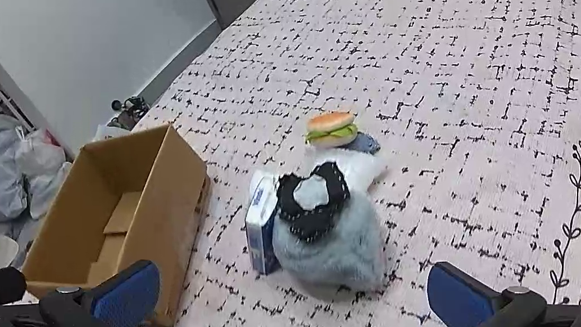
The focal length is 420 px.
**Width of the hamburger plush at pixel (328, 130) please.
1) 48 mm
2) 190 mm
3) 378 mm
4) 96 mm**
1)

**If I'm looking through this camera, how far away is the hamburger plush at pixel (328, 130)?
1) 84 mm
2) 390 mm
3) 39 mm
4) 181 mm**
2)

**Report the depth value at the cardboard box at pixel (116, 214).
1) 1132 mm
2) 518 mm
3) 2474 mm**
2)

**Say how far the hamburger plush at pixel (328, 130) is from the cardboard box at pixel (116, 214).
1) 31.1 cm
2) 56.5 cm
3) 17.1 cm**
1)

